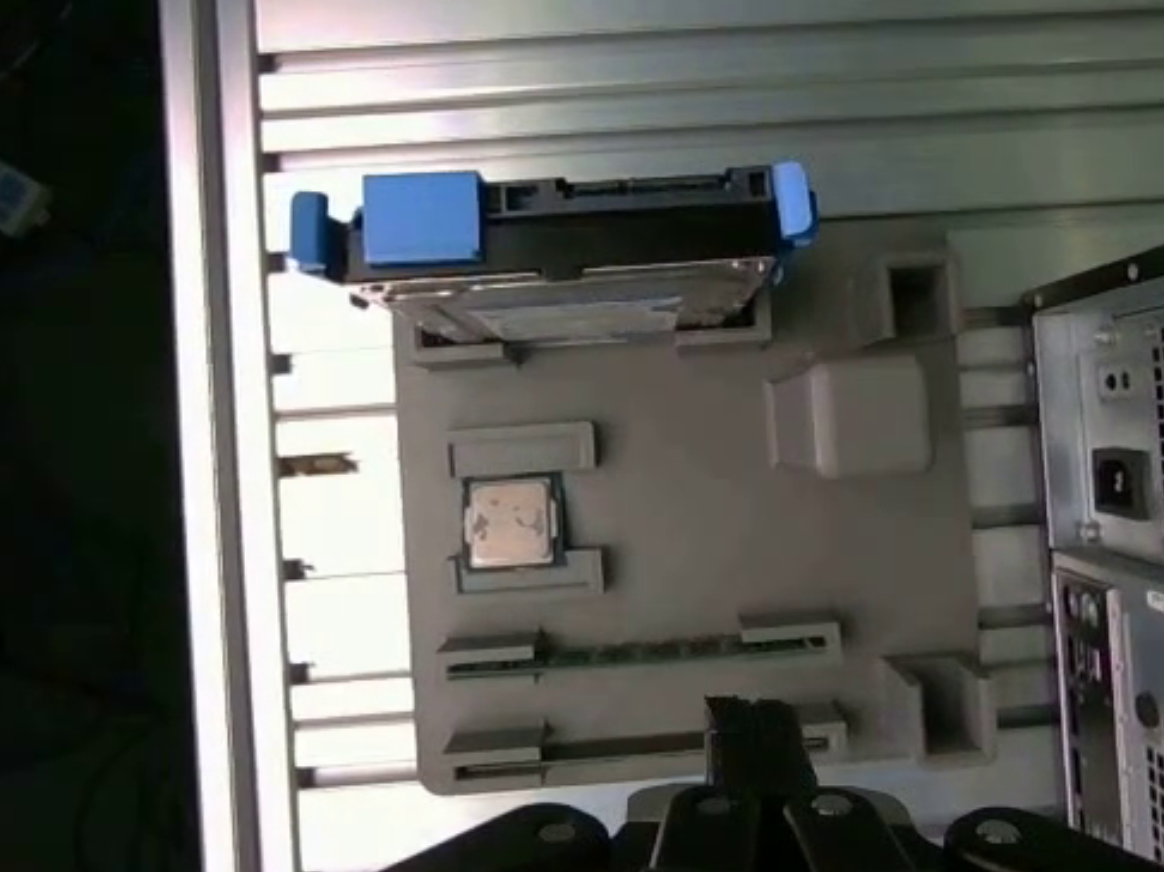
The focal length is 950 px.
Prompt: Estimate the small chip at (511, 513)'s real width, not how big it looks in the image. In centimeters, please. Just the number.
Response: 3.4

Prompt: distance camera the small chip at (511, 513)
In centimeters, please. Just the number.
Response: 35.2

